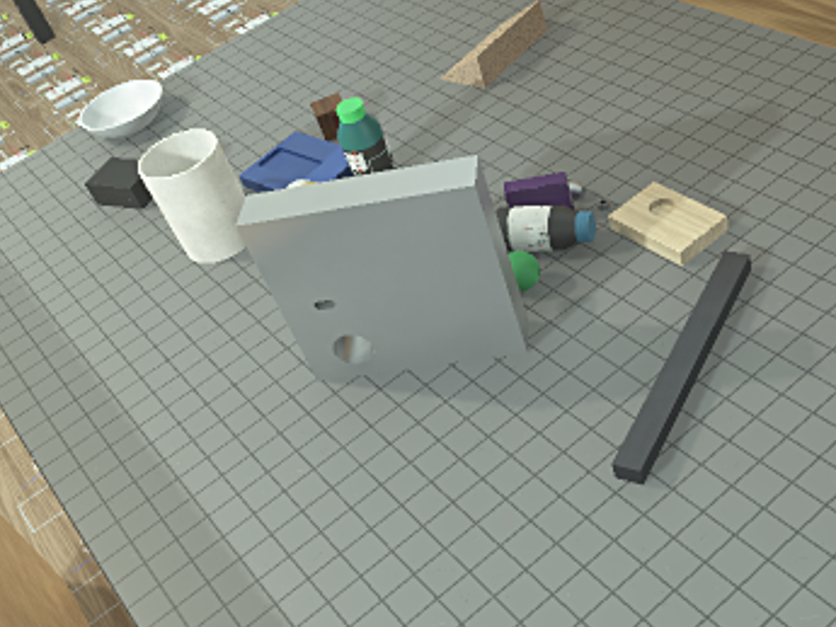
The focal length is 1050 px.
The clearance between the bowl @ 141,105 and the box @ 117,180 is 7.9 cm.
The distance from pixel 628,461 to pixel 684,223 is 29.1 cm.
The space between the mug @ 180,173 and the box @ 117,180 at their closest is 11.1 cm.
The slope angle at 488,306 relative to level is 90 degrees.
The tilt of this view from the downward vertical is 50 degrees.
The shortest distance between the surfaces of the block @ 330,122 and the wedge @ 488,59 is 12.9 cm.
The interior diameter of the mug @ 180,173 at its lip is 8.6 cm.
